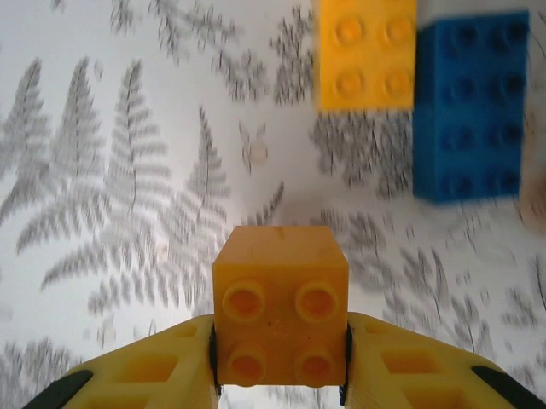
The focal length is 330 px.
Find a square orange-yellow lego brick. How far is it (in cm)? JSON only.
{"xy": [281, 277], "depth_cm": 7.8}
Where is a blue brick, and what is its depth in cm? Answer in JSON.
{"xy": [471, 72], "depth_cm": 11.0}
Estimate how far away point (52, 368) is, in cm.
15.0
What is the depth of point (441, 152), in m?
0.12
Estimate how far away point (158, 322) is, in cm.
14.7
